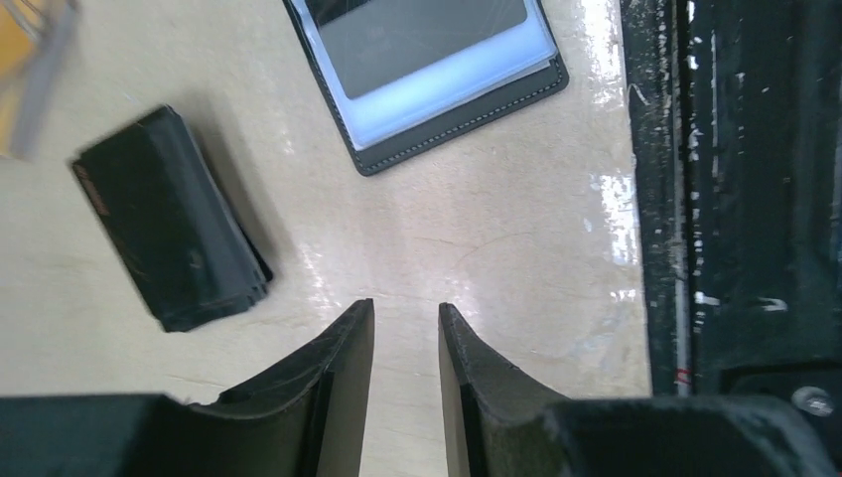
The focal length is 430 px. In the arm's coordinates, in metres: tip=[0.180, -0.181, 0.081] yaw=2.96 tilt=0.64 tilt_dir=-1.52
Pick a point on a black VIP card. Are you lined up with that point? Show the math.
Black VIP card: at (387, 37)
Going straight down, the gripper lands at: (433, 259)
Gap right in the picture ≈ -0.020 m
Gap up in the picture ≈ 0.102 m
Picture right, in the arm's axes = (cos(yaw), sin(yaw)) = (cos(2.96), sin(2.96)) = (-0.984, 0.181)
Picture up, in the arm's axes = (-sin(yaw), cos(yaw)) = (-0.181, -0.984)
Move = gap right × picture right + gap up × picture up = -0.020 × (-0.984, 0.181) + 0.102 × (-0.181, -0.984) = (0.001, -0.104) m
New position = tip + move = (0.180, -0.181) + (0.001, -0.104) = (0.181, -0.285) m
Length of the move = √(0.001² + (-0.104)²) = 0.104 m
Lined up (within 0.02 m)? 0.104 ≥ 0.02, so no
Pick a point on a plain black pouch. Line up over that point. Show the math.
Plain black pouch: at (200, 272)
Going straight down, the gripper lands at: (433, 259)
Gap right in the picture ≈ -0.110 m
Gap up in the picture ≈ -0.005 m
Picture right, in the arm's axes = (cos(yaw), sin(yaw)) = (cos(2.96), sin(2.96)) = (-0.984, 0.181)
Picture up, in the arm's axes = (-sin(yaw), cos(yaw)) = (-0.181, -0.984)
Move = gap right × picture right + gap up × picture up = -0.110 × (-0.984, 0.181) + (-0.005) × (-0.181, -0.984) = (0.109, -0.015) m
New position = tip + move = (0.180, -0.181) + (0.109, -0.015) = (0.289, -0.196) m
Length of the move = √(0.109² + (-0.015)²) = 0.110 m
Lined up before the move (within 0.02 m)? 0.110 ≥ 0.02, so no
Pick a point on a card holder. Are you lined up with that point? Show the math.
Card holder: at (428, 67)
Going straight down, the gripper lands at: (433, 259)
Gap right in the picture ≈ -0.002 m
Gap up in the picture ≈ 0.090 m
Picture right, in the arm's axes = (cos(yaw), sin(yaw)) = (cos(2.96), sin(2.96)) = (-0.984, 0.181)
Picture up, in the arm's axes = (-sin(yaw), cos(yaw)) = (-0.181, -0.984)
Move = gap right × picture right + gap up × picture up = -0.002 × (-0.984, 0.181) + 0.090 × (-0.181, -0.984) = (-0.014, -0.089) m
New position = tip + move = (0.180, -0.181) + (-0.014, -0.089) = (0.166, -0.270) m
Length of the move = √((-0.014)² + (-0.089)²) = 0.090 m
Lined up (within 0.02 m)? 0.090 ≥ 0.02, so no
